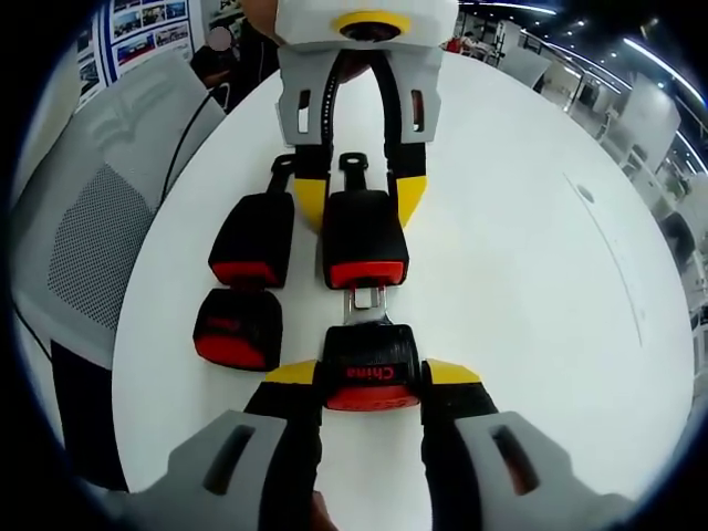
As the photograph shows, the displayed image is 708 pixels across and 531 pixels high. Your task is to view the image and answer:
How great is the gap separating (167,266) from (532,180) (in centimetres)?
44.5

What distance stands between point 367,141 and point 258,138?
0.15m

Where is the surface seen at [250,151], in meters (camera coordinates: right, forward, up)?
(-0.138, 0.249, 0.145)

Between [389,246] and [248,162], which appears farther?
[248,162]

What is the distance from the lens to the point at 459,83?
430mm

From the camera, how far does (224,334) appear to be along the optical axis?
0.354 ft

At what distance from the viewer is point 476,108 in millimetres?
358

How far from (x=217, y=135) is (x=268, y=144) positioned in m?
0.12

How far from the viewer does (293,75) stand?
9.5 centimetres

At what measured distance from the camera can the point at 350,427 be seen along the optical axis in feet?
0.37

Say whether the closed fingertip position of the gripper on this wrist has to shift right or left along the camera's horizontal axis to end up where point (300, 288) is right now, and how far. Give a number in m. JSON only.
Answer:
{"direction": "left", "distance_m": 0.045}

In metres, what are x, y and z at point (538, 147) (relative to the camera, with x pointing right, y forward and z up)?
(0.340, 0.310, 0.226)

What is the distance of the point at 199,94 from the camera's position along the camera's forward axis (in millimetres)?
245

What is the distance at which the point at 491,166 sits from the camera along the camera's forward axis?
0.840 ft

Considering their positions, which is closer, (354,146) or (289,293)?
(289,293)

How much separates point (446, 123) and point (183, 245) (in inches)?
15.41

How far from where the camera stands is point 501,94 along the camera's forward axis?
423mm

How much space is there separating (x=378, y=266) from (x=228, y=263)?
91 mm

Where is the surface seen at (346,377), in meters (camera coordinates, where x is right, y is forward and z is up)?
(-0.006, 0.107, -0.055)

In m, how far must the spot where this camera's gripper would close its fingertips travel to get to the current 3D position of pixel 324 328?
0.04

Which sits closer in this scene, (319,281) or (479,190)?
(319,281)

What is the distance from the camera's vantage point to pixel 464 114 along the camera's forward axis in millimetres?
337

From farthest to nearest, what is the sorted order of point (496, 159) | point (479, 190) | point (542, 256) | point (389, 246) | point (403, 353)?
point (496, 159), point (479, 190), point (542, 256), point (389, 246), point (403, 353)

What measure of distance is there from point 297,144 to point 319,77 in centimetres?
4.3

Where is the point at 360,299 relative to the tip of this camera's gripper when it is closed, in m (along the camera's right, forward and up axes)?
(-0.004, 0.016, 0.042)

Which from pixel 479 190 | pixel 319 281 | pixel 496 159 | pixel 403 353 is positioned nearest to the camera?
pixel 403 353

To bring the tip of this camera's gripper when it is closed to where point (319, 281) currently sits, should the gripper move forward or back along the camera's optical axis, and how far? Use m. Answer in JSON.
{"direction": "forward", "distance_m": 0.036}
